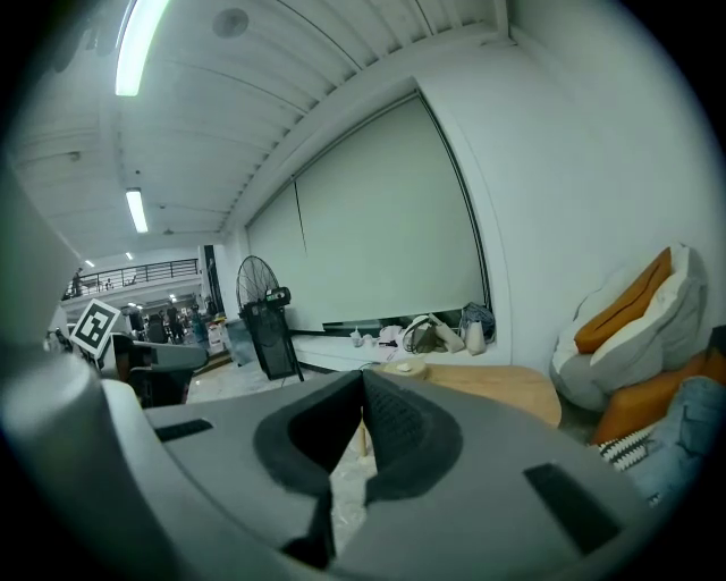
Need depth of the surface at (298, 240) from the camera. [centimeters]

That's 201.4 centimeters.

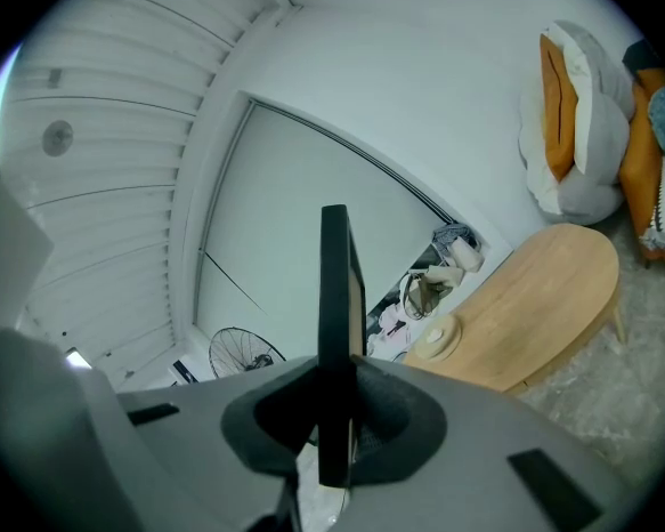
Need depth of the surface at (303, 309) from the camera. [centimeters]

That's 157.8 centimeters.

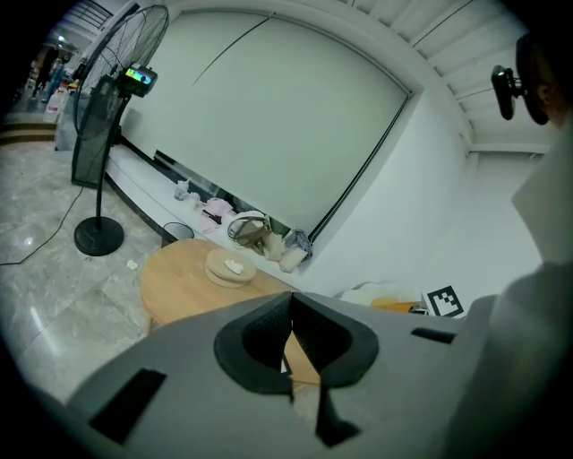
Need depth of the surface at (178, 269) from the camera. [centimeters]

That's 42.8 centimeters.

